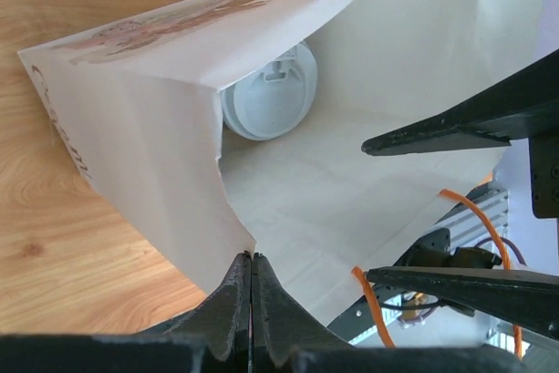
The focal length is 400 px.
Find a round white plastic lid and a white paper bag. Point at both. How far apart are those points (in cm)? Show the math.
Round white plastic lid: at (268, 99), depth ~ 30.9 cm
White paper bag: at (214, 191), depth ~ 14.2 cm
Difference across the image ~ 8.6 cm
Depth difference = 30.9 - 14.2 = 16.7 cm
Distance = sqrt(difference across the image**2 + depth difference**2) = sqrt(8.6**2 + 16.7**2) = 18.8 cm
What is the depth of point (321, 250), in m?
0.217
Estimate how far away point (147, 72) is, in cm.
14.2
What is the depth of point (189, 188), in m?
0.157
